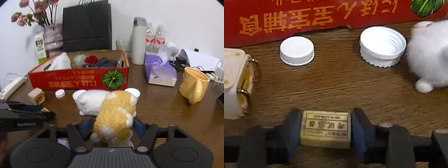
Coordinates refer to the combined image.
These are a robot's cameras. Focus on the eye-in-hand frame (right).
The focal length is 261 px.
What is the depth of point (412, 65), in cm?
19.9
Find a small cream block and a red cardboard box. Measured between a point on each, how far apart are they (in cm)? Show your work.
Small cream block: at (326, 126), depth: about 15.4 cm
Red cardboard box: at (295, 23), depth: about 22.9 cm
Difference in the image plane: about 7.5 cm
Depth difference = 22.9 - 15.4 = 7.5 cm
Distance = sqrt(difference in the image plane^2 + depth difference^2) = sqrt(7.5^2 + 7.5^2) = 10.6 cm
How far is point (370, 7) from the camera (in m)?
0.245
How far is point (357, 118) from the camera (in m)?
0.127
